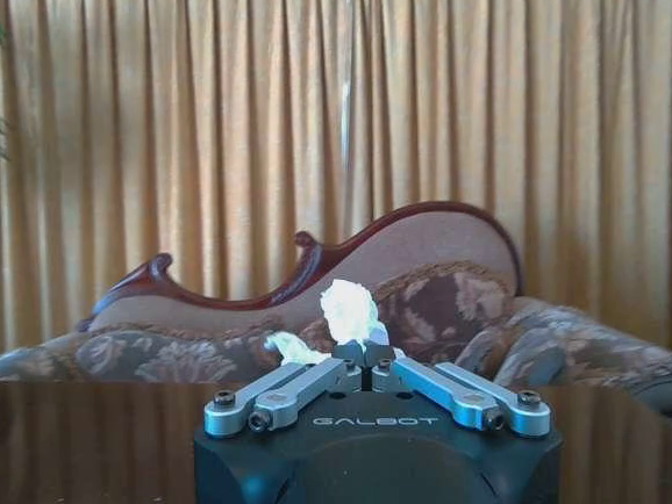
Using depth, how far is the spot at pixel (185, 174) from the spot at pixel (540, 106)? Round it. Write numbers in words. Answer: one hundred seventy-nine centimetres
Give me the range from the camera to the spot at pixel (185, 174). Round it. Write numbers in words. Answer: two hundred twenty-nine centimetres
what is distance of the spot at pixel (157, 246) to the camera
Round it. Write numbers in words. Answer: two hundred thirty-four centimetres
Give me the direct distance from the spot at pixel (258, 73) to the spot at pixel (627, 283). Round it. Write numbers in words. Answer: two hundred ten centimetres
